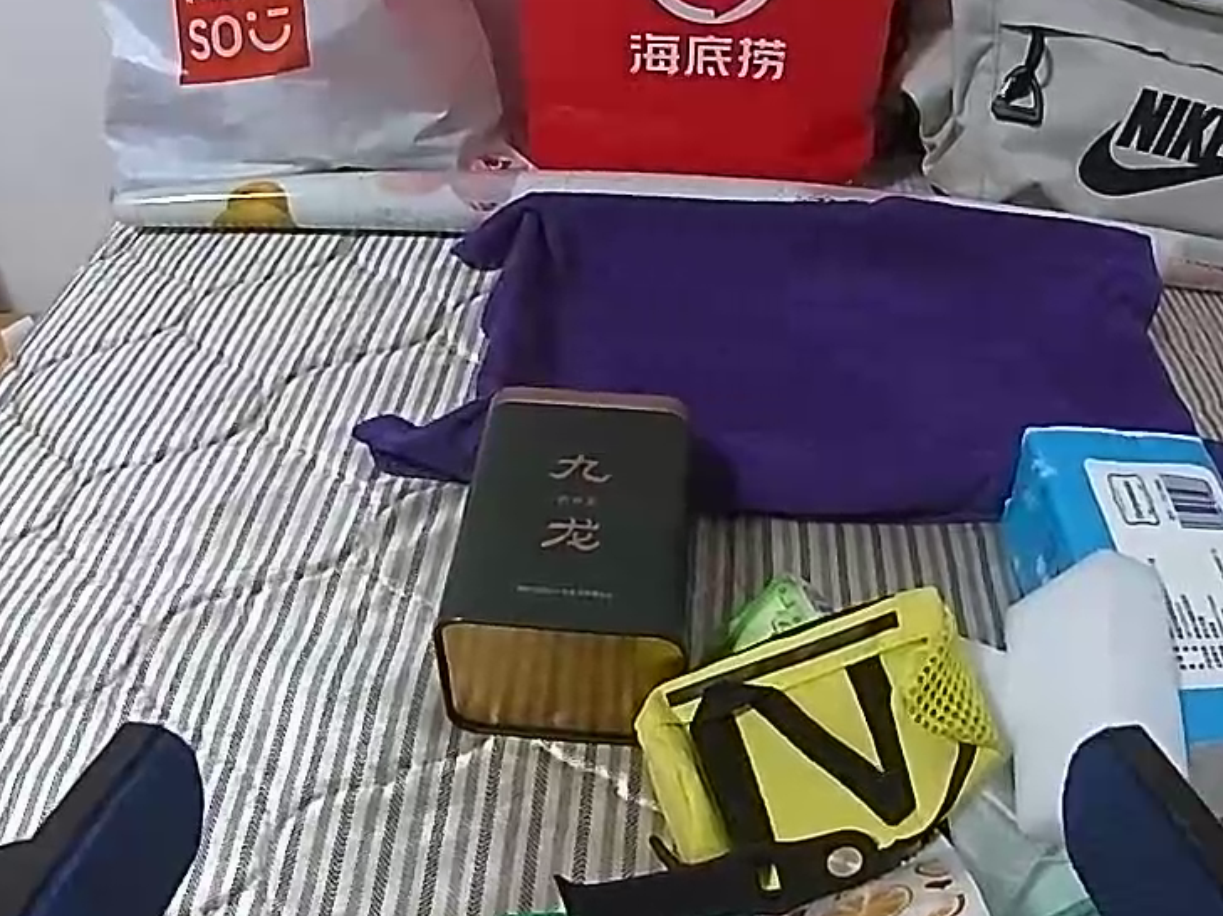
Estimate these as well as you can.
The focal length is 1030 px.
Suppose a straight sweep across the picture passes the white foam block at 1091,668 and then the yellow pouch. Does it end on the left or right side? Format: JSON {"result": "left"}
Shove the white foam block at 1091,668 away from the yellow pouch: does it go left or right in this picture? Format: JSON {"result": "right"}
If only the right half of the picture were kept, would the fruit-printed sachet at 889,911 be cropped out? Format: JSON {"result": "no"}
